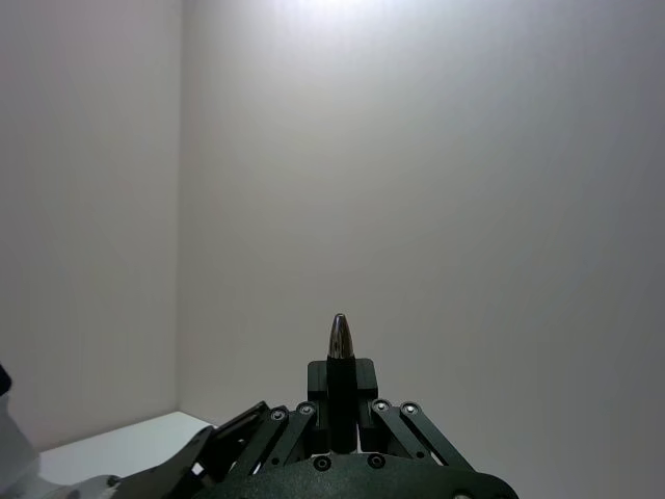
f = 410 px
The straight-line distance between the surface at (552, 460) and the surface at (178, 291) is 77.2 centimeters.
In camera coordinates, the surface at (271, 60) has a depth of 75.9 centimeters.
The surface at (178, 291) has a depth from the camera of 93.0 centimeters.
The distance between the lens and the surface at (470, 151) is 54.9 centimeters.
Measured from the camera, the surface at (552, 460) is 48.9 centimeters away.
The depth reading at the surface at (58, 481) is 63.6 centimeters.
